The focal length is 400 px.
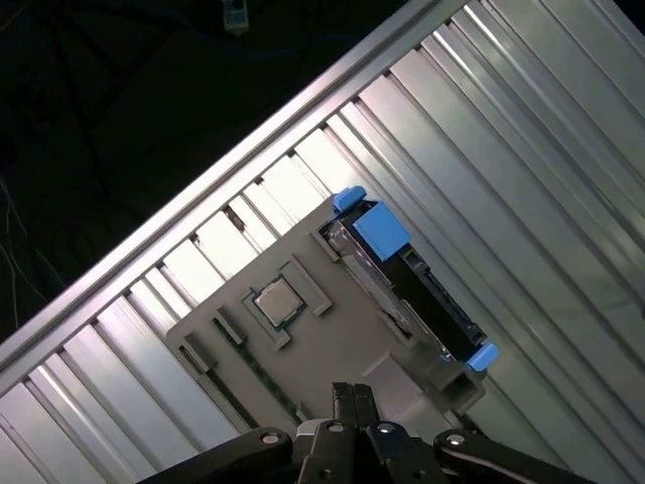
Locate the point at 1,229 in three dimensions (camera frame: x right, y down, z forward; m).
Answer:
(-0.952, -0.054, 1.168)

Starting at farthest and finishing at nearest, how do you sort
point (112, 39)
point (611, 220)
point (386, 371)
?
point (112, 39), point (611, 220), point (386, 371)

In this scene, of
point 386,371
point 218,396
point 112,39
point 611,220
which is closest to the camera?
point 386,371

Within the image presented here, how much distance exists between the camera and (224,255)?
14.53 inches

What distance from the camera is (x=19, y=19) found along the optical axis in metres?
1.19

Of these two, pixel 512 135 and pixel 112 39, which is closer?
pixel 512 135

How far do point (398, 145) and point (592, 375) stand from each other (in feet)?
0.93

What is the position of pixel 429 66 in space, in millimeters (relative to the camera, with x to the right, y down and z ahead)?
(103, -174, 380)

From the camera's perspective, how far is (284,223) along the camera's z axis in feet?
1.22

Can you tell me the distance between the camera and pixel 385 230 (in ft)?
0.69

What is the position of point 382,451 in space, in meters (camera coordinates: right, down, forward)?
(0.015, 0.050, 0.098)

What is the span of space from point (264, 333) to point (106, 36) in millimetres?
1234

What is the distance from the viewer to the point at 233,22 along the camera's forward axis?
1.19 metres

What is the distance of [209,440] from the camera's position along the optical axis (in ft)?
1.19

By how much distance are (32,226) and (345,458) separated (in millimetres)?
1400

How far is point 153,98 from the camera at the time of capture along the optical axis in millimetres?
1178

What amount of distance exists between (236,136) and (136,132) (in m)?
0.30

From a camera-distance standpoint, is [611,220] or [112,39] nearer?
[611,220]

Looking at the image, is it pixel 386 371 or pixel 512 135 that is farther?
pixel 512 135

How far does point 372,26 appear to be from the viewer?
1.21 metres

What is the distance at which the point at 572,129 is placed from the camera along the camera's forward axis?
381 millimetres

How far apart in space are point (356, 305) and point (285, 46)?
1.07 m

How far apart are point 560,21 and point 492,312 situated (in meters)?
0.29
